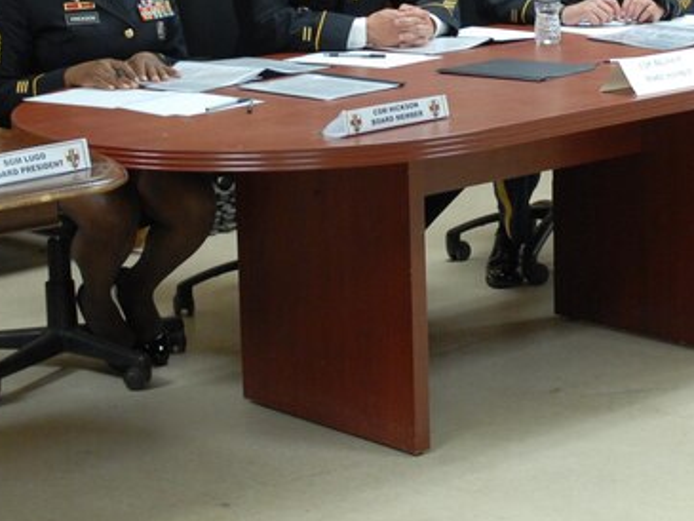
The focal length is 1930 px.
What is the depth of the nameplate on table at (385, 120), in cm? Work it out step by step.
Edge pixels: (323, 129), (449, 104)
Real size ≈ 23.7 cm
Size in pixels = √((449 − 323)² + (129 − 104)²) = 128 px
Depth = focal length × real size ÷ size in pixels = 1930 × 23.7 ÷ 128 = 357.4 cm
